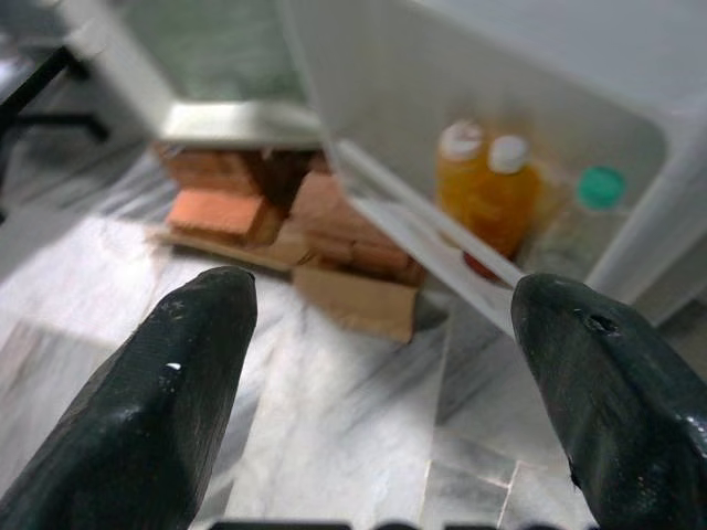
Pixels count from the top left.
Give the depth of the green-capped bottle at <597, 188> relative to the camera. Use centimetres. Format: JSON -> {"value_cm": 32.4}
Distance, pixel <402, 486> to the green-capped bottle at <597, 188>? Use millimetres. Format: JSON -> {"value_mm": 567}
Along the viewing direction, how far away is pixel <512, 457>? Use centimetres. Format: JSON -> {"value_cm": 69.7}
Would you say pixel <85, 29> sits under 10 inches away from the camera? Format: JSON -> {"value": false}
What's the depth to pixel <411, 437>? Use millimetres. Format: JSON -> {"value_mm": 739}
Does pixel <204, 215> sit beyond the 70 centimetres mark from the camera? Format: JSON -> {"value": true}
